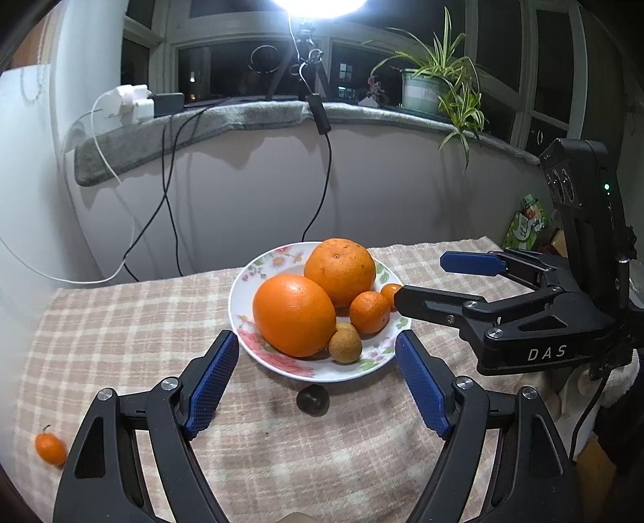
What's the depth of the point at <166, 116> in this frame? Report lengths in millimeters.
280
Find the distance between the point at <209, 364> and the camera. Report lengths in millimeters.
86
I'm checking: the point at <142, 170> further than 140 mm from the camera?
Yes
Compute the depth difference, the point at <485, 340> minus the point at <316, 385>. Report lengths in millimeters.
-107
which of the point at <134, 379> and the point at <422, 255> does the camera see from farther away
point at <422, 255>
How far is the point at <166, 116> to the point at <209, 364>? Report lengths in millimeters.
386
